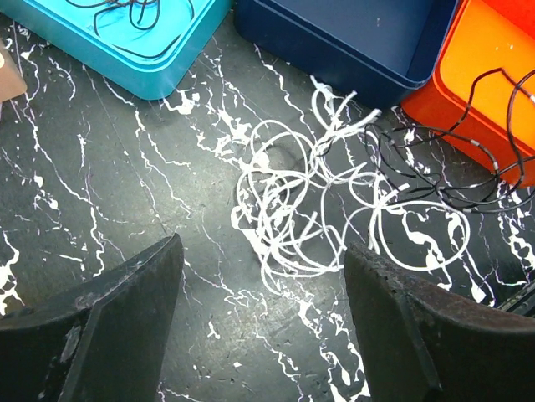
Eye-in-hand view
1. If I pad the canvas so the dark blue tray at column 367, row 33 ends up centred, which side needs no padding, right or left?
left
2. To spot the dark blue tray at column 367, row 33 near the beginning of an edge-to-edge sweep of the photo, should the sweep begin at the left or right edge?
right
